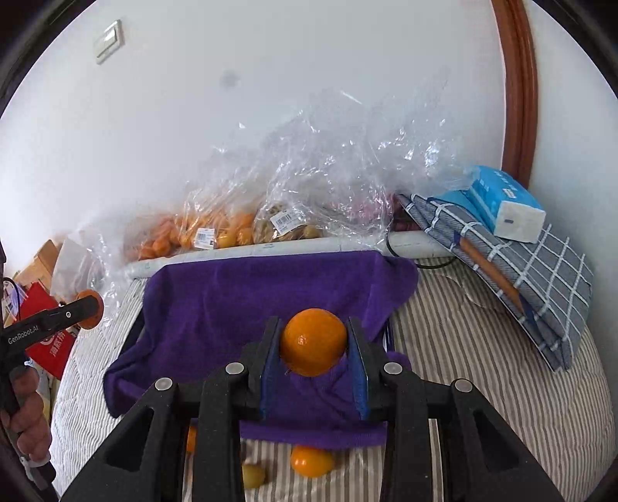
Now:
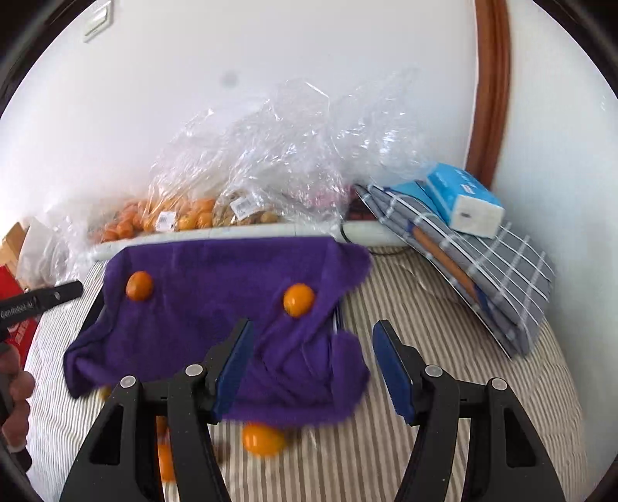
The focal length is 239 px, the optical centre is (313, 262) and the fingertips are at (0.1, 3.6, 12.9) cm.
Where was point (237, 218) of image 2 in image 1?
[279, 233]
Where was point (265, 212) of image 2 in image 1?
[308, 226]
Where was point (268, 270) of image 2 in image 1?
[314, 286]
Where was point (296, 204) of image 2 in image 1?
[339, 217]
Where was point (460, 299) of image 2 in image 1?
[506, 311]
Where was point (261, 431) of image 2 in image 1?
[311, 453]
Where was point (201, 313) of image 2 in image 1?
[246, 331]
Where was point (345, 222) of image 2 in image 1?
[390, 234]
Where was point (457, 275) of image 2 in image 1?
[503, 286]
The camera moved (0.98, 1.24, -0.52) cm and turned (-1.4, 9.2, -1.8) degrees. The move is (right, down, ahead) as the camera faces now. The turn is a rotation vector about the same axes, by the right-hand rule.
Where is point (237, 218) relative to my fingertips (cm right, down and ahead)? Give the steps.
In image 1: (279, 233)
Lens distortion: small
With the camera's turn undone = (279, 233) rotated by (1.4, -9.2, 1.8) degrees = (239, 224)
Parallax in y = 224 - 218 = 6 px, too small to triangulate
Depth: about 34.1 cm
Right of the camera: about -11.5 cm
Down from the camera: about -6.7 cm
From the fingertips = (right, down, depth) - fingertips = (-11.5, -6.7, 34.1) - (0.1, 3.6, 12.9) = (-11.6, -10.3, 21.2) cm
Between the fingers? no
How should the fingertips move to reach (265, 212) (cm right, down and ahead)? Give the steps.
In image 1: (308, 226)
Lens distortion: small
With the camera's turn undone = (308, 226) rotated by (1.4, -9.2, 1.8) degrees = (270, 219)
Parallax in y = 219 - 212 = 7 px, too small to triangulate
Depth: about 35.3 cm
Right of the camera: about -7.3 cm
Down from the camera: about -7.6 cm
From the fingertips = (right, down, depth) - fingertips = (-7.3, -7.6, 35.3) - (0.1, 3.6, 12.9) = (-7.4, -11.2, 22.4) cm
Between the fingers? no
